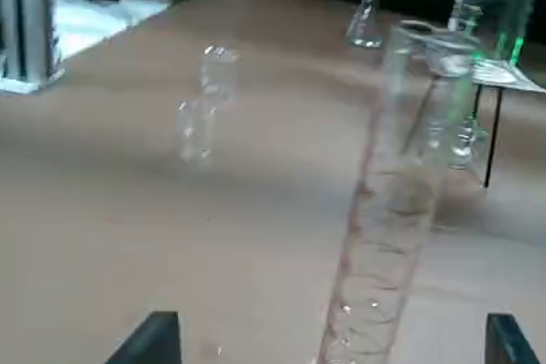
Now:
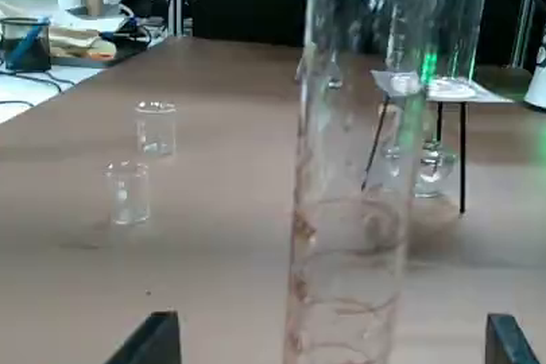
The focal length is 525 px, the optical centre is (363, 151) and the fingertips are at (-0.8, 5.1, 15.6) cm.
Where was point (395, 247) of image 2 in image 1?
[424, 212]
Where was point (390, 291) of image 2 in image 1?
[414, 249]
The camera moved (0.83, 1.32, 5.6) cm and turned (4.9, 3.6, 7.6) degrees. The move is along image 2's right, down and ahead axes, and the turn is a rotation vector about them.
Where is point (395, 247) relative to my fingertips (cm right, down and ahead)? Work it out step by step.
Same point in image 1: (424, 212)
Lens distortion: small
Corrected for the turn = (424, 212) rotated by (-4.9, -3.6, -7.6) degrees = (402, 251)
Parallax in x = 402 - 395 = 7 px, too small to triangulate
Depth by eye ≈ 13.7 cm
Right of the camera = (x - centre x) * depth / focal length = (395 - 363) * 13.7 / 525 = 0.8 cm
Down from the camera = (y - centre y) * depth / focal length = (247 - 151) * 13.7 / 525 = 2.5 cm
Offset = (right, down, depth) - fingertips = (0.8, 2.5, 13.7) - (-0.8, 5.1, 15.6) = (1.6, -2.6, -1.9) cm
Is that point where the fingertips would close? no
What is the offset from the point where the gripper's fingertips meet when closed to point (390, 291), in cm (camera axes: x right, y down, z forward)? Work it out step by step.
Same point in image 1: (414, 249)
Lens distortion: small
Corrected for the turn = (414, 249) rotated by (-4.9, -3.6, -7.6) degrees = (397, 290)
Parallax in x = 397 - 390 = 7 px, too small to triangulate
Depth by eye ≈ 14.1 cm
Right of the camera = (x - centre x) * depth / focal length = (390 - 363) * 14.1 / 525 = 0.7 cm
Down from the camera = (y - centre y) * depth / focal length = (291 - 151) * 14.1 / 525 = 3.8 cm
Offset = (right, down, depth) - fingertips = (0.7, 3.8, 14.1) - (-0.8, 5.1, 15.6) = (1.5, -1.3, -1.5) cm
Is that point where the fingertips would close? maybe
